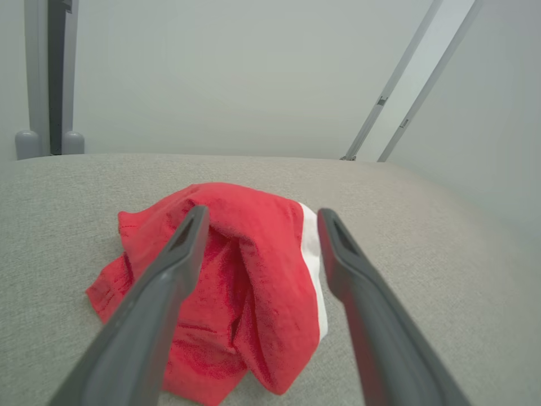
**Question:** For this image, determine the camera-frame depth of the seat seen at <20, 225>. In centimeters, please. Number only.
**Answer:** 22.3

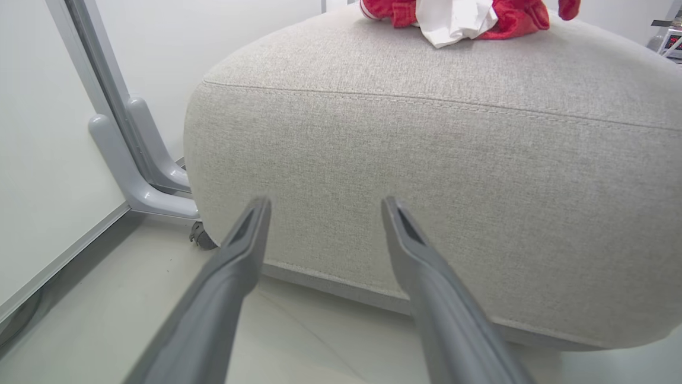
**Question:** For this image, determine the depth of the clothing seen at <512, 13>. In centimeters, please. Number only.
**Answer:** 26.8

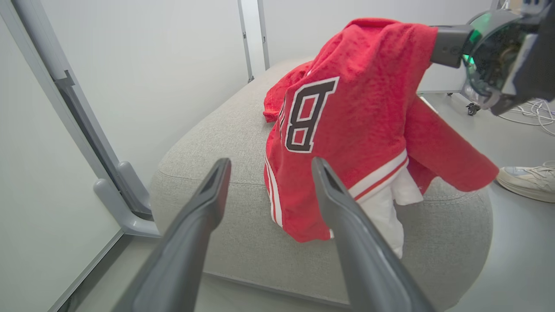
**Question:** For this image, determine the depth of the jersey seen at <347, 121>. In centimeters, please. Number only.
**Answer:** 16.4

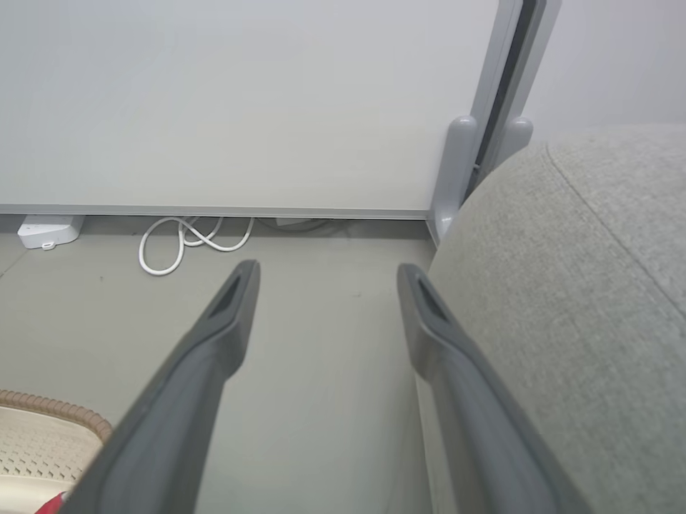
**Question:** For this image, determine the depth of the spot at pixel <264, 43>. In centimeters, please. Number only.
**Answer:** 42.4

